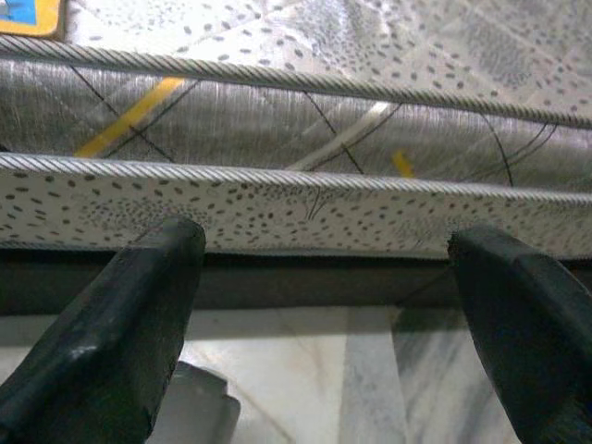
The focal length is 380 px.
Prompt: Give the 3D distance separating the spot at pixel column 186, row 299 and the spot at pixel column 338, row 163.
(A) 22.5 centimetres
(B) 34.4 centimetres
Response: A

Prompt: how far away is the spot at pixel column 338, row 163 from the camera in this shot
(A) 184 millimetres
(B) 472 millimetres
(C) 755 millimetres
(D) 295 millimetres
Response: D

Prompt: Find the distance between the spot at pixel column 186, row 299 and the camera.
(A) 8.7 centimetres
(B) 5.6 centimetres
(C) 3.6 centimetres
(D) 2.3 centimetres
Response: A

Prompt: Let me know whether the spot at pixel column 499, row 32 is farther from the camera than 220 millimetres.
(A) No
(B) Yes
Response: B

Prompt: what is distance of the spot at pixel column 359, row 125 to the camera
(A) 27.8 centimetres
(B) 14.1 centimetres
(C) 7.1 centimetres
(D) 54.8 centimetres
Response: A

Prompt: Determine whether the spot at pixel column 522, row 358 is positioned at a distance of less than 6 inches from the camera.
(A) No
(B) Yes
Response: B

